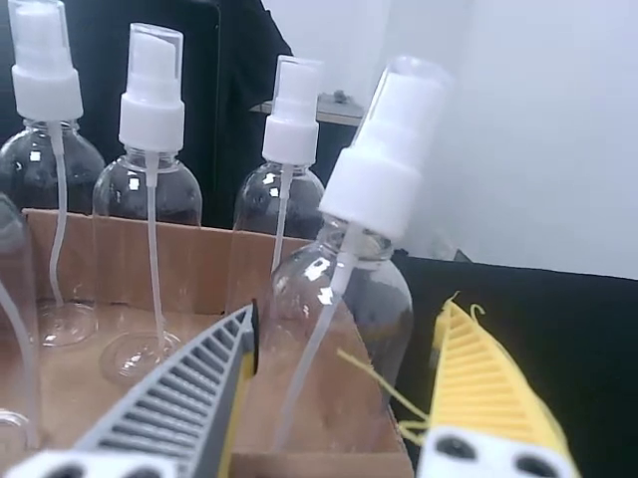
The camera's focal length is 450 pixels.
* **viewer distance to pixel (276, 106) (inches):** 7.1
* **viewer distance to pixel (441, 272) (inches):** 15.4
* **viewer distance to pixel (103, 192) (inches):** 6.7
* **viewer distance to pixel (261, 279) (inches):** 8.3
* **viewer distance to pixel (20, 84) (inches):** 6.5
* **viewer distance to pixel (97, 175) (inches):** 7.5
